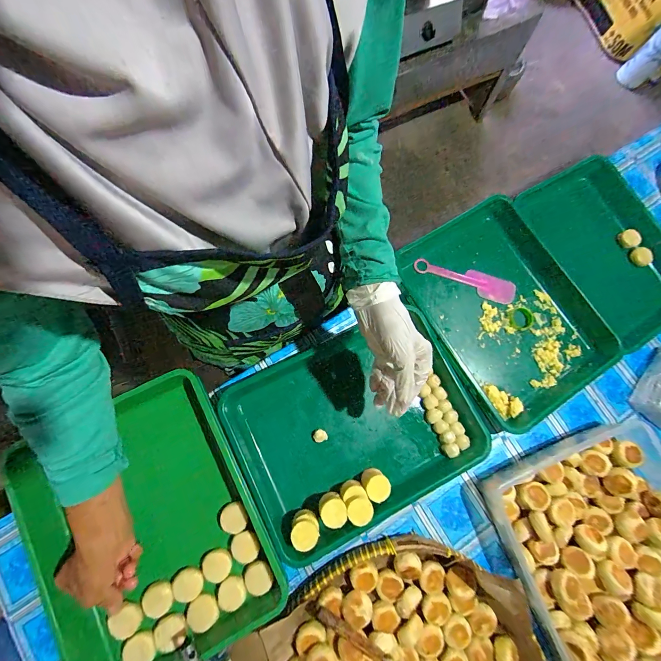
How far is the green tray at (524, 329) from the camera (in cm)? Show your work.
Opposite edges: (446, 223), (563, 404)
Actual size ≈ 38.9 cm
Apparent size = √((563 - 446)² + (404 - 223)²) = 216 px
Focal length ≈ 310 px
Depth = focal length · actual size / apparent size = 310 · 38.9 / 216 = 55.8 cm
